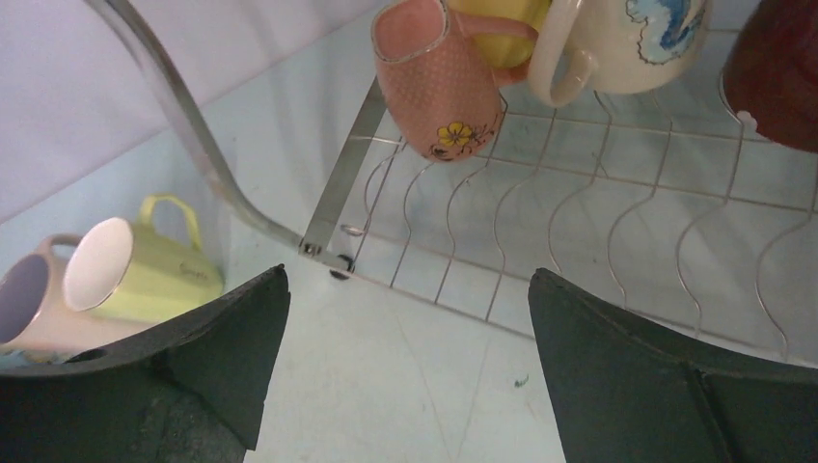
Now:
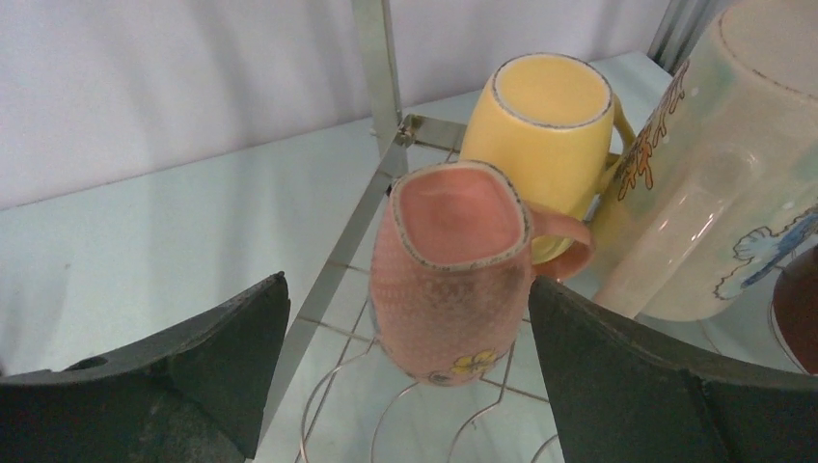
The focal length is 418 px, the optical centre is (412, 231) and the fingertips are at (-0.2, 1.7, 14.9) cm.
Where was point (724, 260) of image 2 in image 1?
[627, 26]
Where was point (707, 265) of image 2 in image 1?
[617, 33]
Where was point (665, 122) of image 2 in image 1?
out of view
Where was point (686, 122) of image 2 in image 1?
out of view
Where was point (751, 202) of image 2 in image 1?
out of view
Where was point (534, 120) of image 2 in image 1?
out of view
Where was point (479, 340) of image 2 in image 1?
[444, 113]
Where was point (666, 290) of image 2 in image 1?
[603, 65]
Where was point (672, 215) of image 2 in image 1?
out of view
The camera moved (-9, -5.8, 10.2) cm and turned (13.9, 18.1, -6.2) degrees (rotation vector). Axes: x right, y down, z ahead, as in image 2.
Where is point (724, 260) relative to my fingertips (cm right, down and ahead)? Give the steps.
In image 1: (627, 26)
Lens distortion: small
Without the rotation = (627, 26) rotated by (-13.9, -18.1, 6.2) degrees = (482, 168)
Disparity in x = 482 − 724 = -242 px
Pixels from centre = 482 − 412 = 70 px
Depth = (focal length × move right − pixels from centre × move ahead) / disparity = (418 × (-9) − 70 × 10.2) / (-242) = (-3762 − 714) / (-242) = -4476 / (-242) = 18.5 cm
Right of the camera ≈ 14.0 cm
Down from the camera ≈ 1.3 cm
Offset = (right, down, depth) − fingertips = (14.0, 1.3, 18.5) − (-0.2, 1.7, 14.9) = (14.2, -0.4, 3.6) cm
Between the fingers? no
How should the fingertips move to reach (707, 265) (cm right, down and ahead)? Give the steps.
In image 1: (617, 33)
Lens distortion: small
Without the rotation = (617, 33) rotated by (-13.9, -18.1, 6.2) degrees = (474, 172)
Disparity in x = 474 − 707 = -233 px
Pixels from centre = 474 − 412 = 62 px
Depth = (focal length × move right − pixels from centre × move ahead) / disparity = (418 × (-9) − 62 × 10.2) / (-233) = (-3762 − 632.4) / (-233) = -4394.4 / (-233) = 18.9 cm
Right of the camera ≈ 13.6 cm
Down from the camera ≈ 1.6 cm
Offset = (right, down, depth) − fingertips = (13.6, 1.6, 18.9) − (-0.2, 1.7, 14.9) = (13.8, -0.1, 4.0) cm
Between the fingers? no
